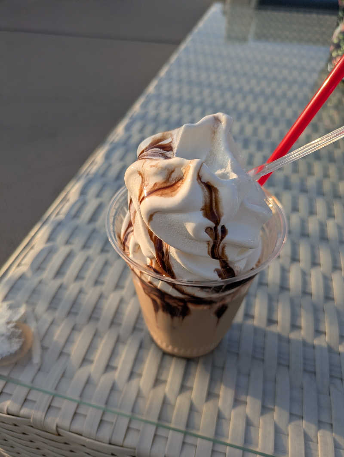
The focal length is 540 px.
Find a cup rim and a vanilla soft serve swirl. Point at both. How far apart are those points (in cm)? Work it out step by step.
Cup rim: pixel (196, 282), depth ~ 26.3 cm
Vanilla soft serve swirl: pixel (194, 203), depth ~ 25.2 cm
Gap across the image ~ 3.8 cm
Depth gap = 26.3 - 25.2 = 1.1 cm
Total distance = sqrt(gap across the image**2 + depth gap**2) = sqrt(3.8**2 + 1.1**2) = 4.0 cm
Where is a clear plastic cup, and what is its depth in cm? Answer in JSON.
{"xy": [193, 301], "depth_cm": 27.9}
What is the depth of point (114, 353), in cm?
32.7
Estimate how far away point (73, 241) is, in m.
0.387
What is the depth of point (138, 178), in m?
0.265
